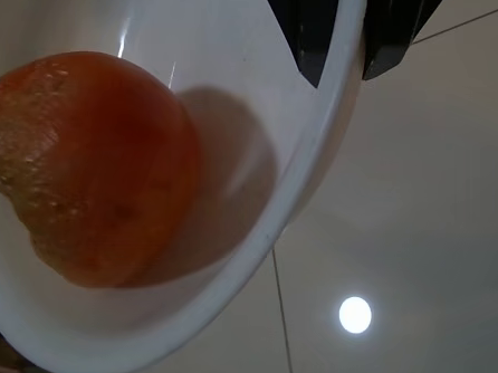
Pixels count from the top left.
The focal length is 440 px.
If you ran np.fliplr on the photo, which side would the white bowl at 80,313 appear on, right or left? right
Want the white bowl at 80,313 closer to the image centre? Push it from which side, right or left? left
